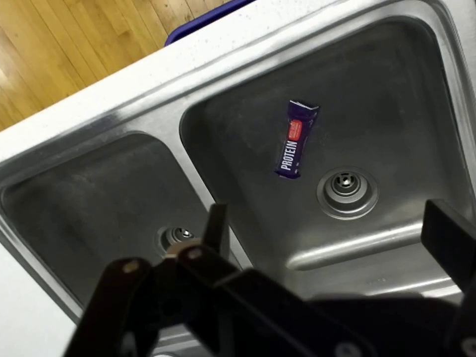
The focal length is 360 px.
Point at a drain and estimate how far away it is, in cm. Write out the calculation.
Pixel: (347, 185)
Edge pixels: (317, 193), (378, 193)
Size in the image = 378 - 317 = 61 px
Physical size ~ 10.9 cm
Depth = focal length * physical size / size in the image = 360 * 10.9 / 61 = 64.3 cm
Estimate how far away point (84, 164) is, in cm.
71.7
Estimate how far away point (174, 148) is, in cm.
53.3
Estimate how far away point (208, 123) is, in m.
0.628
